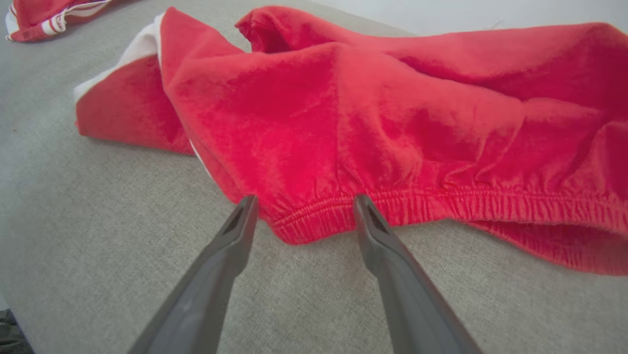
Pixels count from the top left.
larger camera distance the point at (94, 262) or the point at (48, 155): point at (48, 155)
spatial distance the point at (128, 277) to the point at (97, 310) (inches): 0.7
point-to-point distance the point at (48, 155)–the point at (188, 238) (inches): 4.3
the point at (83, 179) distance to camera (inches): 5.3
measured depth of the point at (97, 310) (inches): 4.0
